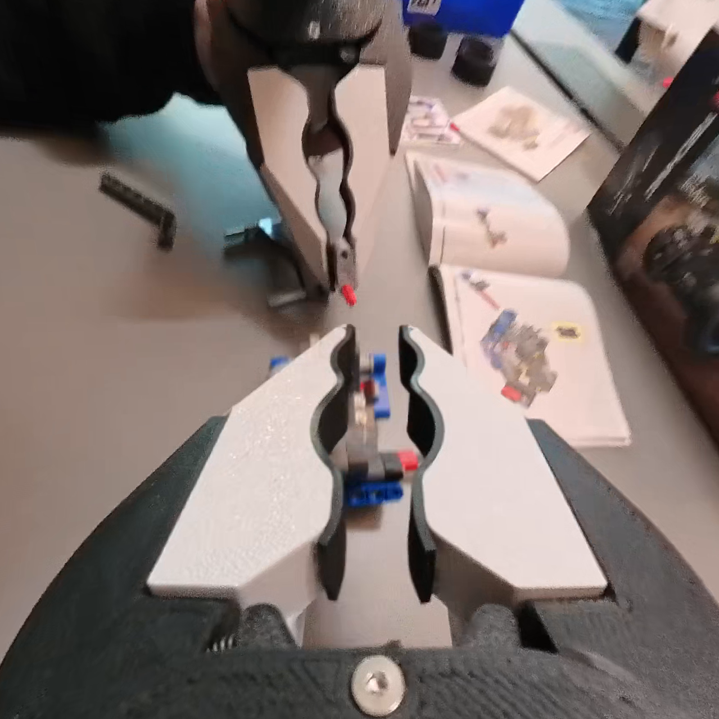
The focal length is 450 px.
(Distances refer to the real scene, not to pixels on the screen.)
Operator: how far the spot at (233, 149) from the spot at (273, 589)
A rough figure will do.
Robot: About 0.34 m, straight-line.
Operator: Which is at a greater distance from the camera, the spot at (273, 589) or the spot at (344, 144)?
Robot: The spot at (344, 144) is deeper.
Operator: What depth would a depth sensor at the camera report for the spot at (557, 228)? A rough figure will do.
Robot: 0.33 m from the camera.
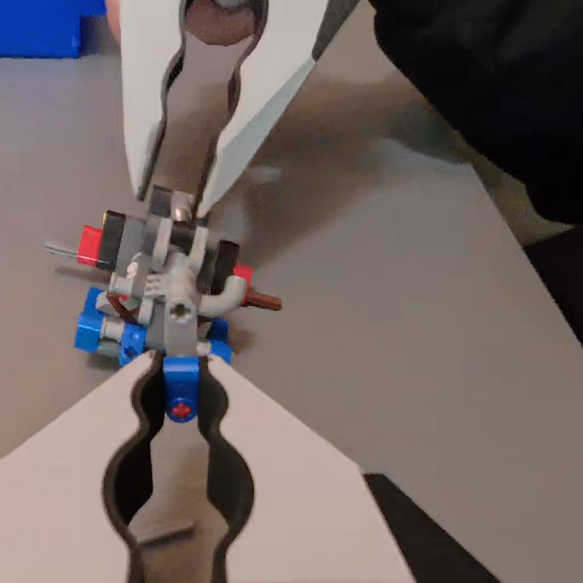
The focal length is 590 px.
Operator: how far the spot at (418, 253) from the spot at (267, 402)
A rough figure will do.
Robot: About 0.22 m, straight-line.
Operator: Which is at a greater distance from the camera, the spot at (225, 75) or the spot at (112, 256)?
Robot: The spot at (225, 75) is deeper.
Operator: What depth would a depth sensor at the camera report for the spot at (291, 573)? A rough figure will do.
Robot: 0.07 m from the camera.
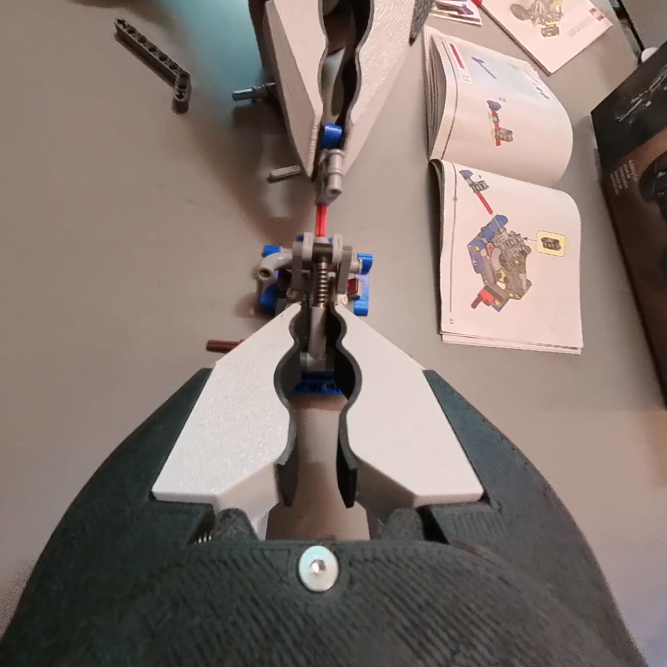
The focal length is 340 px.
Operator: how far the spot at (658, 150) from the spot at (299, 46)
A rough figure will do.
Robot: About 0.27 m, straight-line.
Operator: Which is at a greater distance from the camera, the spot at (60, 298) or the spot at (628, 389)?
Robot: The spot at (628, 389) is deeper.
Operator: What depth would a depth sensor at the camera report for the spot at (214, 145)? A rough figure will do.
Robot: 0.20 m from the camera.
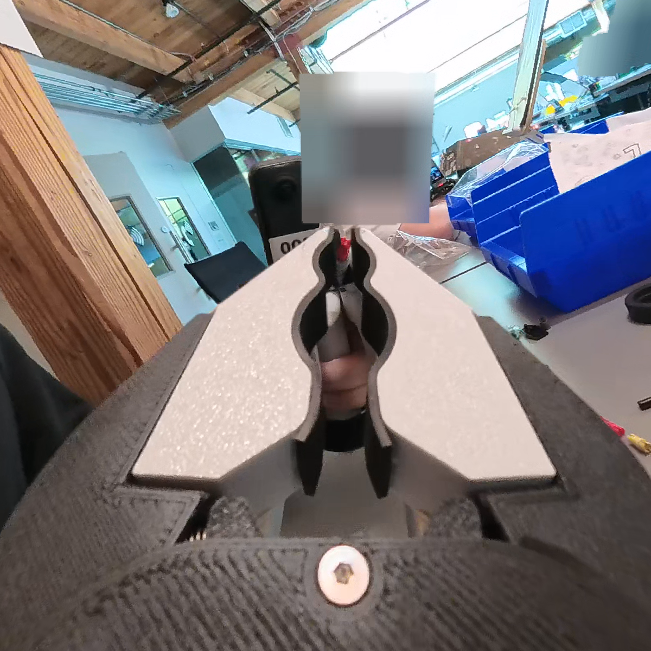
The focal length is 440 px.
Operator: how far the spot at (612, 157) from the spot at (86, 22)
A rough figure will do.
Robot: About 4.39 m, straight-line.
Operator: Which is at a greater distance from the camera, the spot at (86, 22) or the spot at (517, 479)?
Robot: The spot at (86, 22) is deeper.
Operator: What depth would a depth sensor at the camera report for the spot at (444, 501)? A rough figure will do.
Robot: 0.07 m from the camera.
